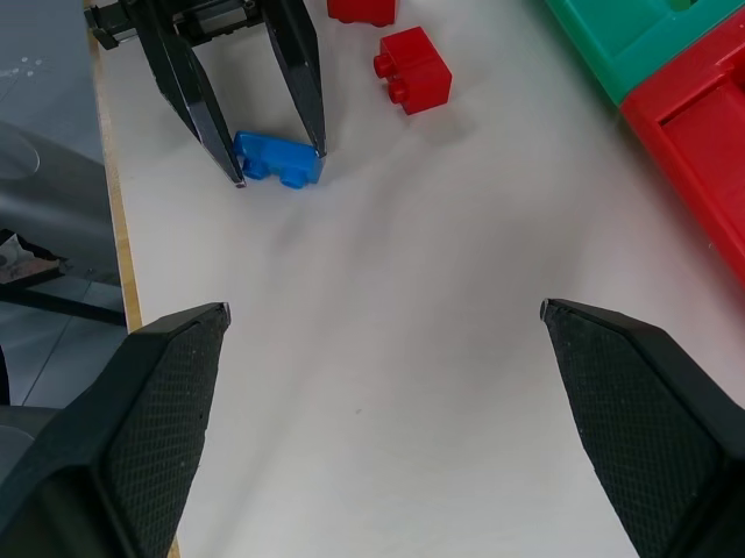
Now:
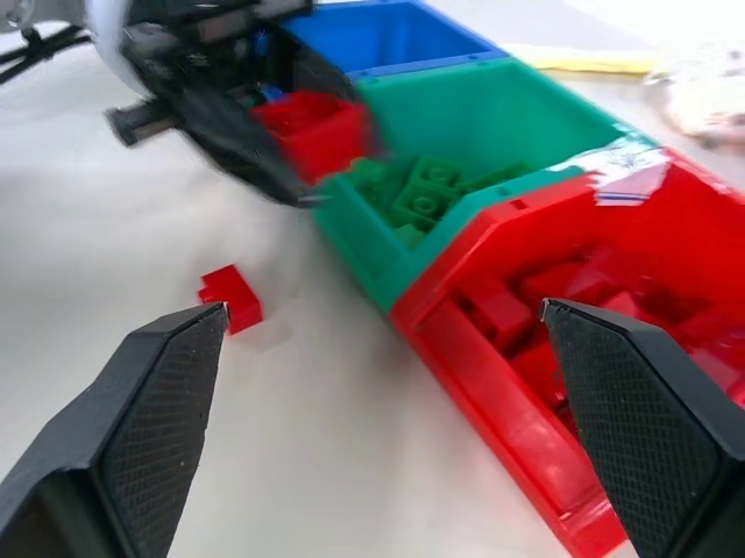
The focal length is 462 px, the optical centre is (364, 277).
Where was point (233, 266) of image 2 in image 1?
[420, 29]
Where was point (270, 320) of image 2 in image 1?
[459, 101]
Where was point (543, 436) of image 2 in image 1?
out of view
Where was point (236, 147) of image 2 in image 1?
out of view
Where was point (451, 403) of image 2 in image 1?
[672, 230]
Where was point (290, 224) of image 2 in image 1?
out of view
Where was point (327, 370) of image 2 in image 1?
[521, 170]
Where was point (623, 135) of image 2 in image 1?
out of view
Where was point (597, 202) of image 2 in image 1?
out of view
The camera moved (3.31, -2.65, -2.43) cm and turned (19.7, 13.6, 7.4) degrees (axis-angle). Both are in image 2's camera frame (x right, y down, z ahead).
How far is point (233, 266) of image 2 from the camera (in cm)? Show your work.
Same point in image 1: (420, 29)
Lens distortion: small
Corrected for the turn = (420, 29) rotated by (-19.7, -13.6, -7.4) degrees = (289, 209)
Shift in y = 209 - 266 = -57 px
Pixels from centre = 209 - 277 = -68 px
Depth = (focal length * move down - pixels from centre * move ahead) / shift = (462 * (-2.65) - (-68) * (-2.43)) / (-57) = (-1224.3 - 165.24) / (-57) = -1389.54 / (-57) = 24.4 cm
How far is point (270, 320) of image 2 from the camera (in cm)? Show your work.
Same point in image 1: (459, 101)
Lens distortion: small
Corrected for the turn = (459, 101) rotated by (-19.7, -13.6, -7.4) degrees = (333, 266)
Shift in x = 333 - 270 = 63 px
Pixels from centre = 333 - 364 = -31 px
Depth = (focal length * move right - pixels from centre * move ahead) / shift = (462 * 3.31 - (-31) * (-2.43)) / 63 = (1529.22 - 75.33) / 63 = 1453.89 / 63 = 23.1 cm
